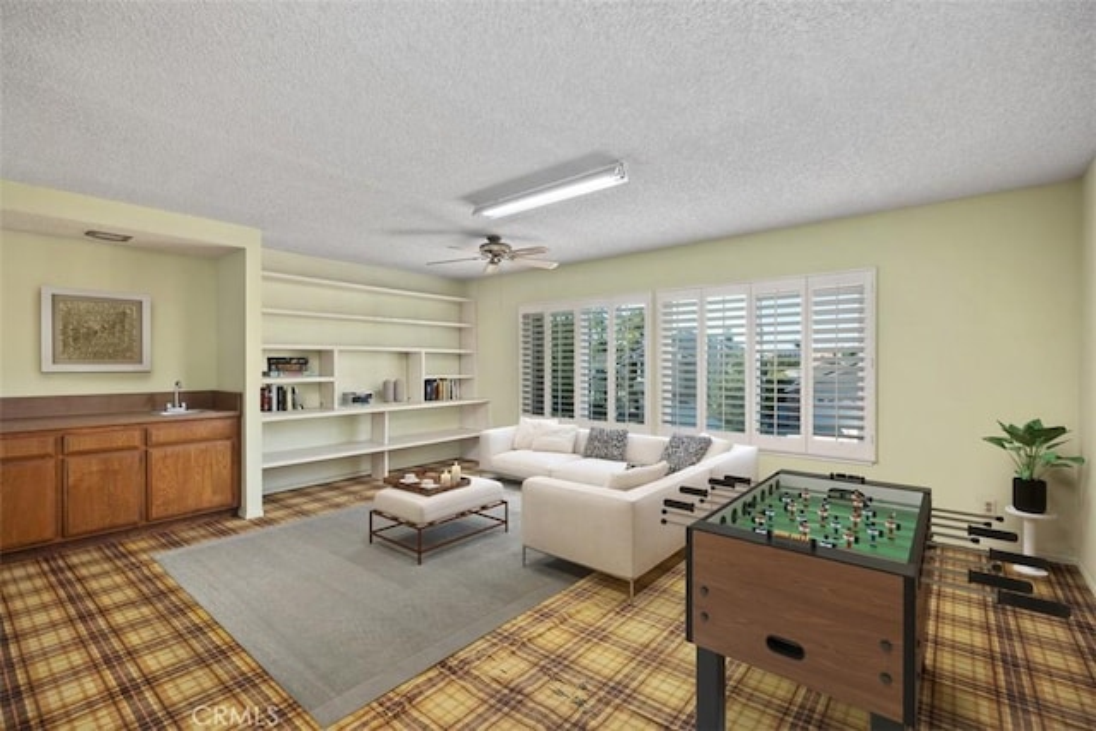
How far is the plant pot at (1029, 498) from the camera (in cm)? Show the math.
Opposite edges: (1029, 478), (1030, 513)
Physical size ≈ 23.4 cm
Size in the image = √((1030 - 1029)² + (513 - 478)²) = 35 px
Focal length ≈ 510 px
Depth = focal length · physical size / size in the image = 510 · 23.4 / 35 = 341.0 cm
